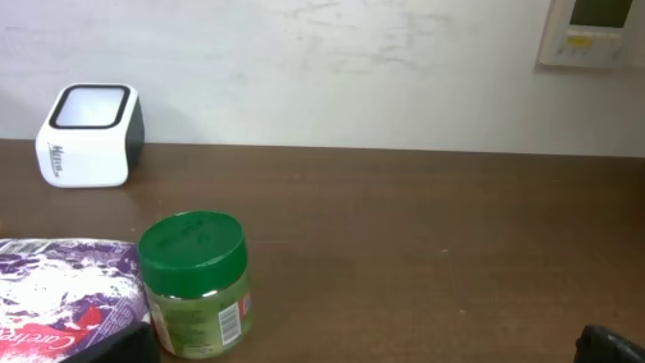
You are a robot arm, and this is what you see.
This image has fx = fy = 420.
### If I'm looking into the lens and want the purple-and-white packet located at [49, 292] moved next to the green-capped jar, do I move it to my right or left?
Left.

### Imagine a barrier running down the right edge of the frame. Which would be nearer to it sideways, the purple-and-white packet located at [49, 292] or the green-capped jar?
The green-capped jar.

